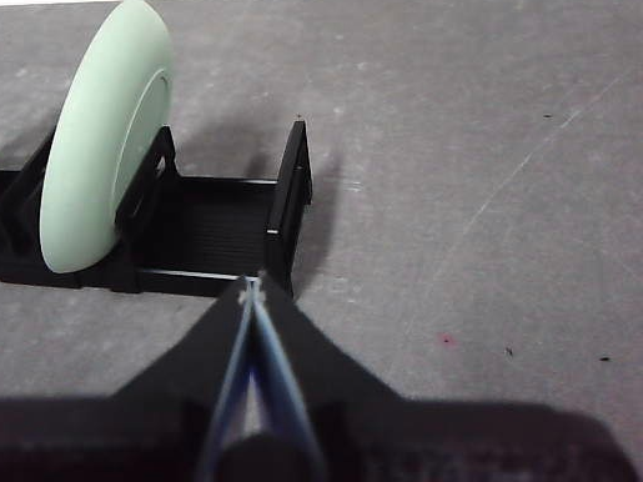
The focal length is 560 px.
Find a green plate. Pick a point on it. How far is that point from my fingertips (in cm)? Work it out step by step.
Where the fingertips would meet: pixel (252, 289), depth ≈ 13.4 cm
Green plate: pixel (105, 139), depth ≈ 32.0 cm
Ahead = object depth - fingertip depth = 32.0 - 13.4 = 18.6 cm
Right of the fingertips ≈ -8.4 cm
Down from the fingertips ≈ -5.0 cm
Distance = √(ahead² + right² + down²) = √(18.6² + (-8.4)² + (-5.0)²) = 21.0 cm
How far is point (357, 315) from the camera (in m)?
0.383
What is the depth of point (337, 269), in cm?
41.5
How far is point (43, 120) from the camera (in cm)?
61.9
